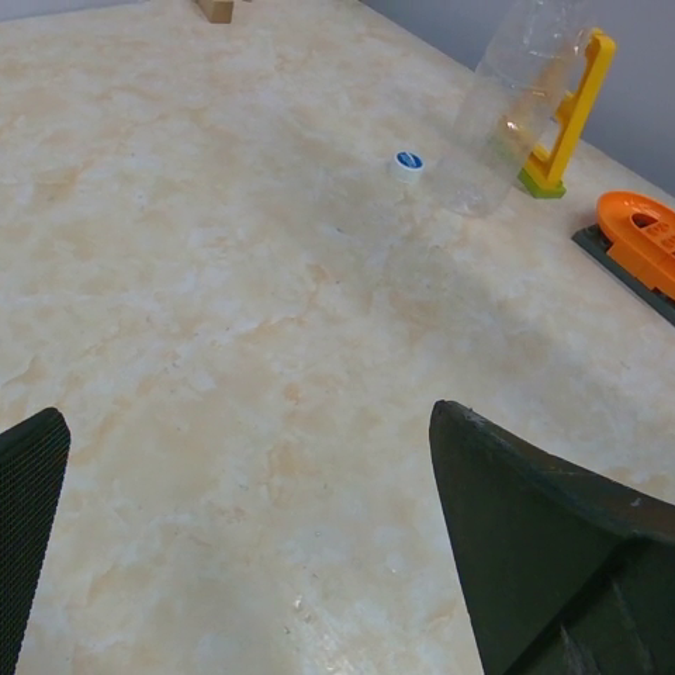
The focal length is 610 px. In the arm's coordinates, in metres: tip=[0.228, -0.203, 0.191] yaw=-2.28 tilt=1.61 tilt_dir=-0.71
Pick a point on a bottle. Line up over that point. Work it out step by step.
Bottle: at (523, 73)
Where the gripper would land: (185, 634)
Offset right in the image ~ 0.217 m
Offset up in the image ~ 0.366 m
Image right, in the arm's axes = (cos(yaw), sin(yaw)) = (cos(-2.28), sin(-2.28)) = (-0.651, -0.759)
Image up, in the arm's axes = (-sin(yaw), cos(yaw)) = (0.759, -0.651)
Move = offset right * image right + offset up * image up = 0.217 * (-0.651, -0.759) + 0.366 * (0.759, -0.651) = (0.137, -0.403) m
New position = tip + move = (0.228, -0.203) + (0.137, -0.403) = (0.365, -0.606) m
Distance to move = sqrt(0.137**2 + (-0.403)**2) = 0.426 m
Already lined up (within 0.02 m)? 0.426 >= 0.02, so no
